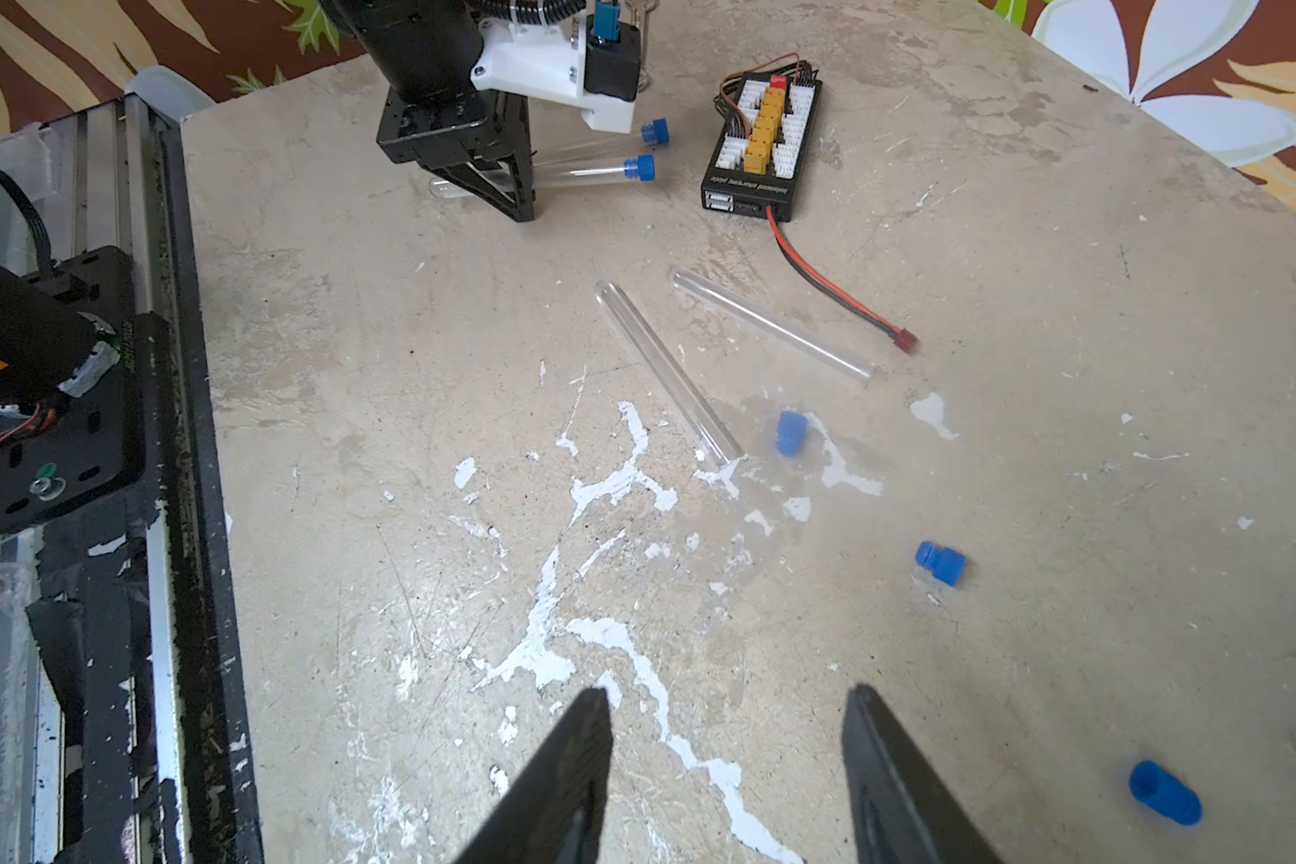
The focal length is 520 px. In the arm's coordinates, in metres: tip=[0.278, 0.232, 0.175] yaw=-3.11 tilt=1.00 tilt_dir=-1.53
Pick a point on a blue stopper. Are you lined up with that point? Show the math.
Blue stopper: at (1158, 786)
Spot straight below the gripper: (729, 736)
Offset right in the picture: about 0.175 m
Offset up in the picture: about -0.017 m
Picture right, in the arm's axes = (cos(yaw), sin(yaw)) = (cos(-3.11), sin(-3.11)) = (-1.000, -0.032)
Picture up, in the arm's axes = (-sin(yaw), cos(yaw)) = (0.032, -1.000)
Move = offset right * picture right + offset up * picture up = 0.175 * (-1.000, -0.032) + (-0.017) * (0.032, -1.000) = (-0.176, 0.011) m
Goal = tip + move = (0.278, 0.232) + (-0.176, 0.011) = (0.102, 0.243) m
Distance to move = sqrt((-0.176)^2 + 0.011^2) = 0.176 m
Lined up (within 0.02 m)? 0.176 >= 0.02, so no
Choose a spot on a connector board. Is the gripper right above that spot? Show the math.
Connector board: at (749, 183)
Spot straight below the gripper: (729, 736)
Offset right in the picture: about 0.014 m
Offset up in the picture: about 0.322 m
Picture right, in the arm's axes = (cos(yaw), sin(yaw)) = (cos(-3.11), sin(-3.11)) = (-1.000, -0.032)
Picture up, in the arm's axes = (-sin(yaw), cos(yaw)) = (0.032, -1.000)
Move = offset right * picture right + offset up * picture up = 0.014 * (-1.000, -0.032) + 0.322 * (0.032, -1.000) = (-0.004, -0.322) m
Goal = tip + move = (0.278, 0.232) + (-0.004, -0.322) = (0.274, -0.090) m
Distance to move = sqrt((-0.004)^2 + (-0.322)^2) = 0.322 m
Lined up (within 0.02 m)? 0.322 >= 0.02, so no
